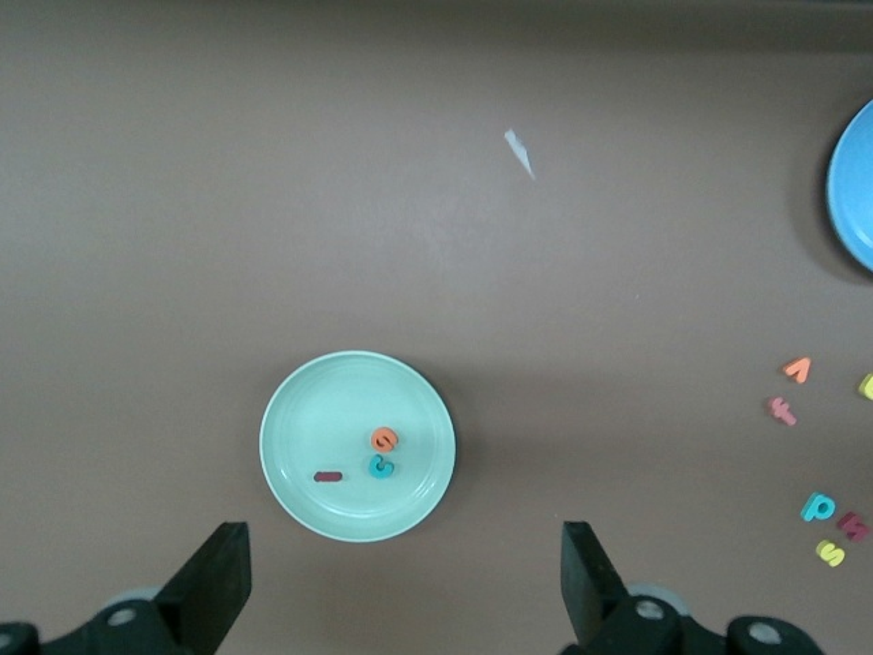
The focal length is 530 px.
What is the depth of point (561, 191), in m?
0.53
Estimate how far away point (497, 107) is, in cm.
52.2
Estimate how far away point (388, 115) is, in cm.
52.4
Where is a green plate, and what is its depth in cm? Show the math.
Position in the image: (322, 415)
Endpoints: (261, 446), (454, 446)
Size in the image = 454 − 261 = 193 px
Physical size ≈ 19.5 cm
Distance = focal length × physical size / size in the image = 530 × 19.5 / 193 = 53.5 cm
